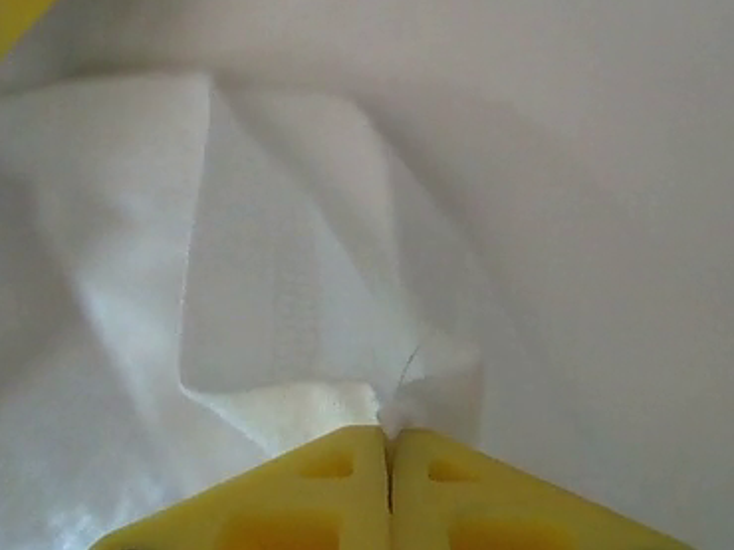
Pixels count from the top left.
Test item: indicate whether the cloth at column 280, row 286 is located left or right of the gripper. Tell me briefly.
My answer: left.
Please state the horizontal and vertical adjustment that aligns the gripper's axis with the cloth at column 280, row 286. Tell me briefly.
Move 2.5 cm to the left and 2.3 cm down.
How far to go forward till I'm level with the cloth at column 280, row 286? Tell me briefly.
About 7.4 cm, forward only.
